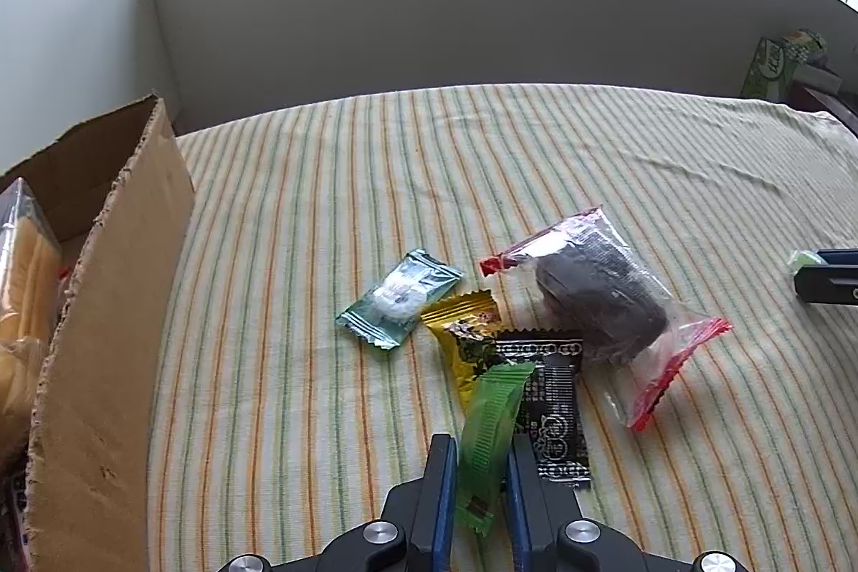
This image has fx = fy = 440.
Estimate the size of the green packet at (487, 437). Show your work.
Real size: about 4.7 cm
Opposite edges: (464, 523), (508, 363)
Apparent size = sqrt((508 - 464)^2 + (523 - 363)^2) = 166 px
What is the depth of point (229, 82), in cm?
52.0
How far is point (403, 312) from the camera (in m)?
0.152
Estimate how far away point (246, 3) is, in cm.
42.8
